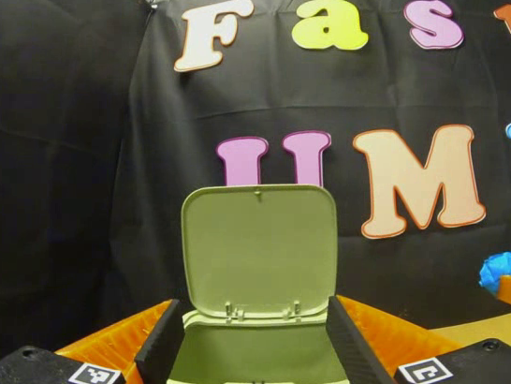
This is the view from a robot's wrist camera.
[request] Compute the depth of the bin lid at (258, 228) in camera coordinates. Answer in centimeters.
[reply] Approximately 34.2 centimeters
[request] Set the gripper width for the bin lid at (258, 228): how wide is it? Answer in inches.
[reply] Approximately 7.3 inches
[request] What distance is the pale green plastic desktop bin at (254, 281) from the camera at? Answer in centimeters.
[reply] Approximately 34.1 centimeters
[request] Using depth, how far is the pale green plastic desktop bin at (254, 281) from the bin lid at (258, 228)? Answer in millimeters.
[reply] Approximately 78 millimeters
